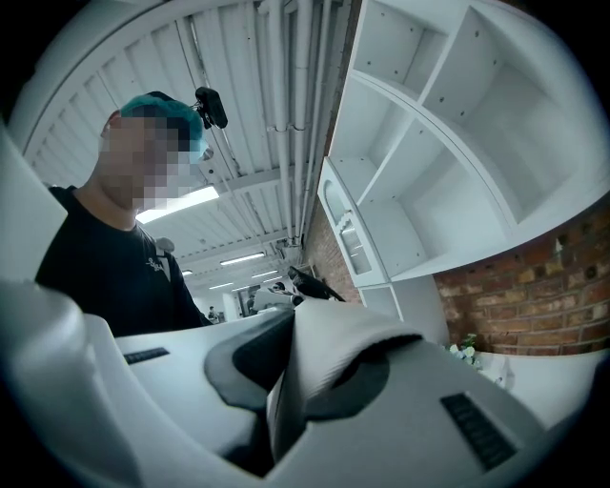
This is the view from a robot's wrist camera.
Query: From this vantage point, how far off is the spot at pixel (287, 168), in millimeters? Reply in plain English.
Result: The camera is separated from the spot at pixel (287, 168) by 1438 mm.
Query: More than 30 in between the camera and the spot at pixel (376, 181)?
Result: no
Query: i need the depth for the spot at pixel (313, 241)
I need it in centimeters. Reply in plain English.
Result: The spot at pixel (313, 241) has a depth from the camera of 301.2 cm.
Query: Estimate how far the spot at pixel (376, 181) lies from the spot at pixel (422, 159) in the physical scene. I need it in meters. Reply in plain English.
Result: The straight-line distance between the spot at pixel (422, 159) and the spot at pixel (376, 181) is 0.185 m.
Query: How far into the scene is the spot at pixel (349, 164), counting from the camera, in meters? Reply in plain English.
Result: From where the picture was taken, the spot at pixel (349, 164) is about 0.670 m away.
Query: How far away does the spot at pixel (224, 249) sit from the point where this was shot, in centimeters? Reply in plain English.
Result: The z-distance from the camera to the spot at pixel (224, 249) is 334.7 cm.
